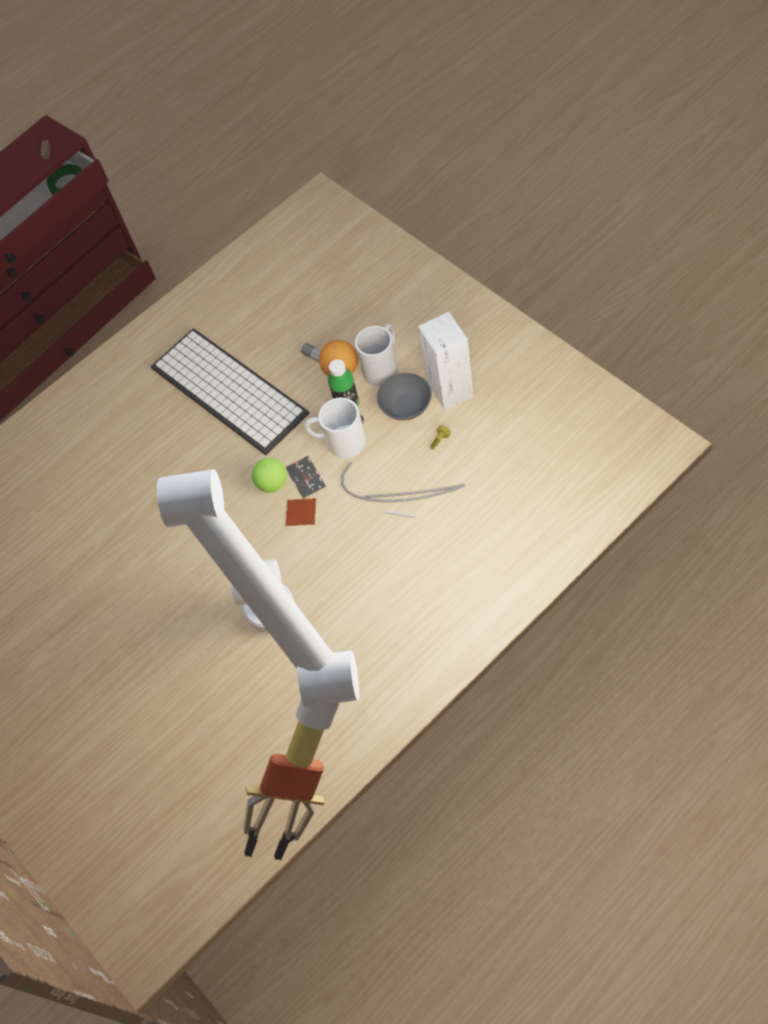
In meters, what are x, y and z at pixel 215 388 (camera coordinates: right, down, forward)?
(-0.355, -0.260, 2.449)

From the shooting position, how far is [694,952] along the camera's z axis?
2.56m

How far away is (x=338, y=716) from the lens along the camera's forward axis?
2.08 m

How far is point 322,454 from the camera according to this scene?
2350 mm

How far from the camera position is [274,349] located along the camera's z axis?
8.192 feet

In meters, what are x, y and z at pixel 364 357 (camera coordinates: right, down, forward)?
(-0.039, -0.310, 2.336)

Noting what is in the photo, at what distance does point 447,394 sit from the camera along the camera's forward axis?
232.0 cm

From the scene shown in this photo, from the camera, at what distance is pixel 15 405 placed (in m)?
3.52

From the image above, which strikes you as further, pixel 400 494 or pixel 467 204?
pixel 467 204

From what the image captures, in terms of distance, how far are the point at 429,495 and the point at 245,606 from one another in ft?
1.36

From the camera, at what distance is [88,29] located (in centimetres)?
438.4

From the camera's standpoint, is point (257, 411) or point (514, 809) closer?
point (257, 411)

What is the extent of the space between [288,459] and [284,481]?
0.08 metres

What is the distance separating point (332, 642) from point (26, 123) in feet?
9.38

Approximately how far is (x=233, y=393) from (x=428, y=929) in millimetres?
1289

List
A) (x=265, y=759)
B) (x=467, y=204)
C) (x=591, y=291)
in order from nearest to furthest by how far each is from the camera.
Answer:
(x=265, y=759) → (x=591, y=291) → (x=467, y=204)

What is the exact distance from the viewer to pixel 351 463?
7.628 feet

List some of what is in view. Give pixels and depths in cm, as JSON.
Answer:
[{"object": "tile", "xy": [300, 512], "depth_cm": 228.8}]
